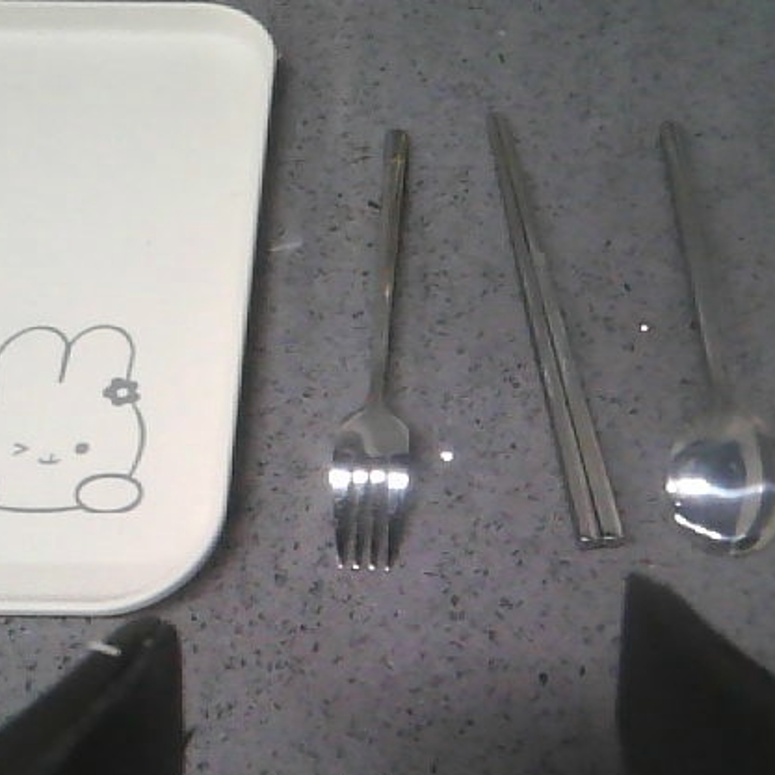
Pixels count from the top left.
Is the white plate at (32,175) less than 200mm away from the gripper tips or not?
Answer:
No.
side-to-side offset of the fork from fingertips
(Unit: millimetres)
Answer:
Looks like 10mm left.
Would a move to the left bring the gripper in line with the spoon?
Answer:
No.
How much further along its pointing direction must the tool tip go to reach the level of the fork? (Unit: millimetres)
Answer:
It's 177mm.
